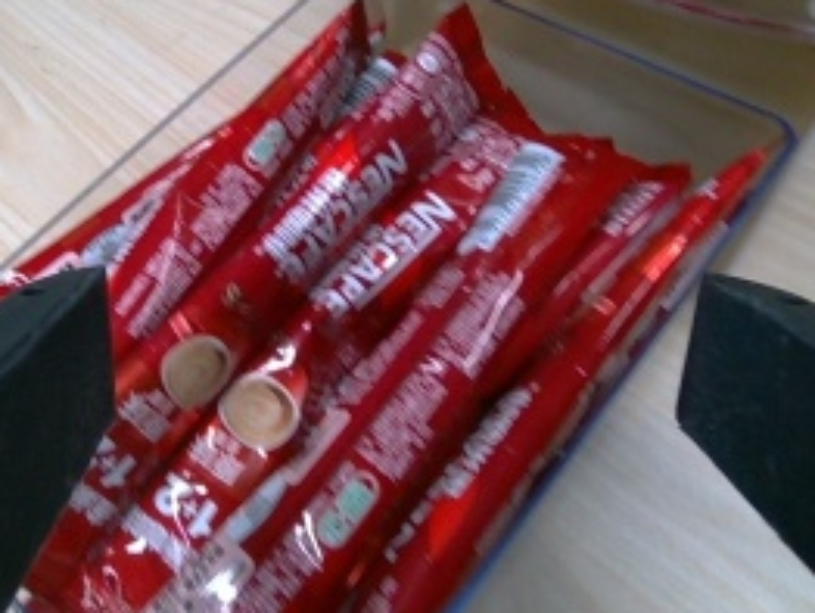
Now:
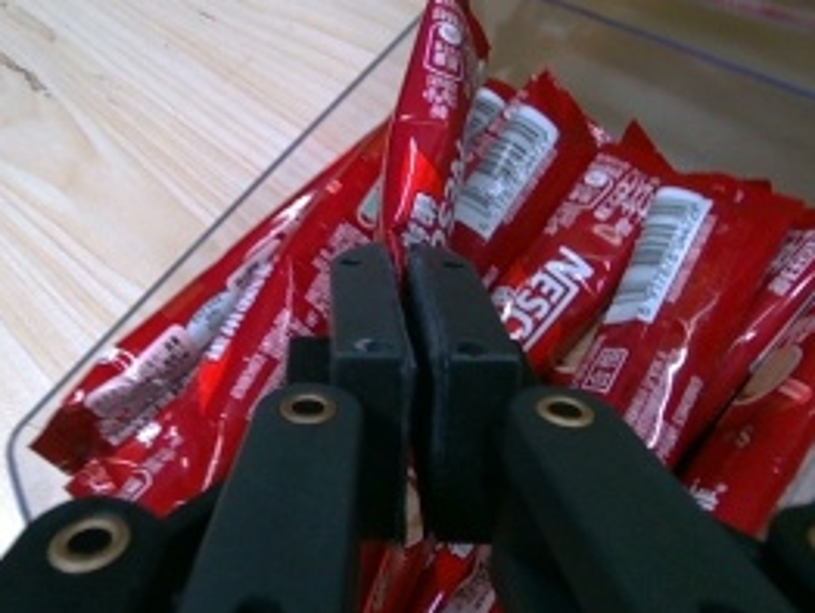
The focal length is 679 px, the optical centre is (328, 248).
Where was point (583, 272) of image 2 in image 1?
[444, 212]
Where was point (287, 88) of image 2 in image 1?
[215, 64]
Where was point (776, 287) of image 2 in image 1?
[609, 228]
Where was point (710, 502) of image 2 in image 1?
[525, 399]
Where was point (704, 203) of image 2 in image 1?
[555, 157]
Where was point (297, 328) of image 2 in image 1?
[181, 254]
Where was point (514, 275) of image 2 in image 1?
[386, 214]
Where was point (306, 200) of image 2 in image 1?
[204, 146]
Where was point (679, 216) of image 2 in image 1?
[532, 166]
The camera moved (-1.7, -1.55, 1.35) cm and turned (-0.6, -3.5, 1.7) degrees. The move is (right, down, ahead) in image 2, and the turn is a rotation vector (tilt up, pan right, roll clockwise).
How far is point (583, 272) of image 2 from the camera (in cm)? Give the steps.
Same point in image 1: (444, 212)
Lens distortion: small
With the camera's turn undone = (444, 212) rotated by (0.6, 3.5, -1.7) degrees = (486, 200)
Shift in x = 486 − 583 = -97 px
Pixels from centre = 486 − 328 = 158 px
Depth = (focal length × move right − pixels from centre × move ahead) / shift = (679 × (-1.7) − 158 × 1.35) / (-97) = (-1154.3 − 213.3) / (-97) = -1367.6 / (-97) = 14.1 cm
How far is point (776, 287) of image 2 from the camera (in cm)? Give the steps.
Same point in image 1: (609, 228)
Lens distortion: small
With the camera's turn undone = (609, 228) rotated by (0.6, 3.5, -1.7) degrees = (658, 211)
Shift in x = 658 − 776 = -118 px
Pixels from centre = 658 − 328 = 330 px
Depth = (focal length × move right − pixels from centre × move ahead) / shift = (679 × (-1.7) − 330 × 1.35) / (-118) = (-1154.3 − 445.5) / (-118) = -1599.8 / (-118) = 13.6 cm
